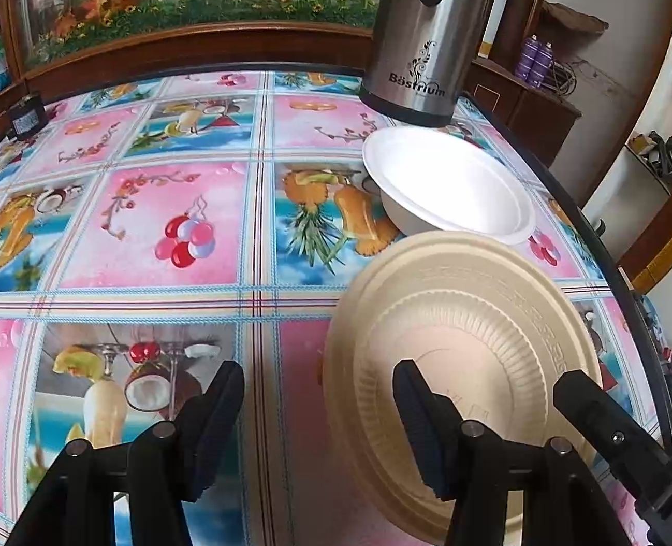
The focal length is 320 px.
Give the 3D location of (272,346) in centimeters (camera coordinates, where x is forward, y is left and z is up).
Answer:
(15.6, 3.2, -3.7)

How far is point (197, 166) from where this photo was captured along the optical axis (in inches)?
9.34

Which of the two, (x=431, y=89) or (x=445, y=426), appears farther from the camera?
(x=431, y=89)

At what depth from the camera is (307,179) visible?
243mm

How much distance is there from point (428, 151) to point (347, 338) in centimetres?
18.9

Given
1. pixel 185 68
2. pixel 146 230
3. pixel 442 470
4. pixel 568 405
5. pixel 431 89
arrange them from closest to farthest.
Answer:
1. pixel 442 470
2. pixel 568 405
3. pixel 146 230
4. pixel 431 89
5. pixel 185 68

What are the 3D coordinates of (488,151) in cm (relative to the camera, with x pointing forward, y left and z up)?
(34.9, -19.4, 15.4)

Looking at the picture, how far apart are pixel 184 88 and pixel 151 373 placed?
376mm

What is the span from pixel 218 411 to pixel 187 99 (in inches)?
14.74

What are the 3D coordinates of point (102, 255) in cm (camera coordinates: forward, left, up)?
(17.0, 15.4, 1.3)

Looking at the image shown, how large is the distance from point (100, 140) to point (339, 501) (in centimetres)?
38.2

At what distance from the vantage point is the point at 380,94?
33.7 centimetres

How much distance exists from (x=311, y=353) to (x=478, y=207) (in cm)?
17.9

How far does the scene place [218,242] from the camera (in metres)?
0.191

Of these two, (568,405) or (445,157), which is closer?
(568,405)

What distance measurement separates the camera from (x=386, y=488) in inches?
3.50

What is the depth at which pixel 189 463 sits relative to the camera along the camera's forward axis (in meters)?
0.063

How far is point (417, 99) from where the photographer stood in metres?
0.322

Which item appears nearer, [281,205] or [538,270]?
[538,270]

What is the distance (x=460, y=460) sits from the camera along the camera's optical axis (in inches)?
2.67

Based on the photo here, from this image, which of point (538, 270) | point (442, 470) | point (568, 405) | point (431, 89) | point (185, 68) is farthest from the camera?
point (185, 68)

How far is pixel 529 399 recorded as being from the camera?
0.479 ft

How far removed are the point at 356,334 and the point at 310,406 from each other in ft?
0.151
